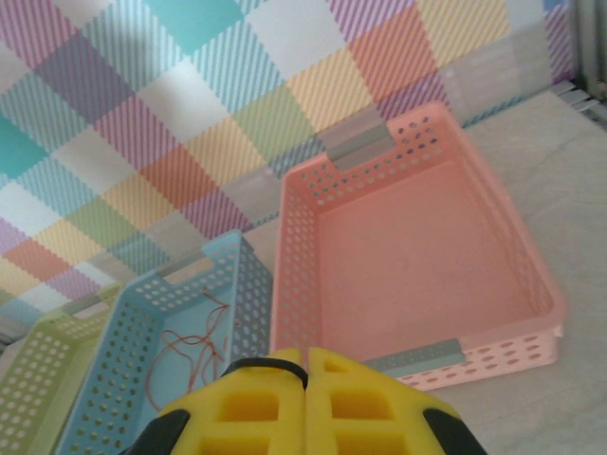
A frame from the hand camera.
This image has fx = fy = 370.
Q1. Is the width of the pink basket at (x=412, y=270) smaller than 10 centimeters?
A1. no

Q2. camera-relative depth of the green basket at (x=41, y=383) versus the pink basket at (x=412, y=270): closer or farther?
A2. farther

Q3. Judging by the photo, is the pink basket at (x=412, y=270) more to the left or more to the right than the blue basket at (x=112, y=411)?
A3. right

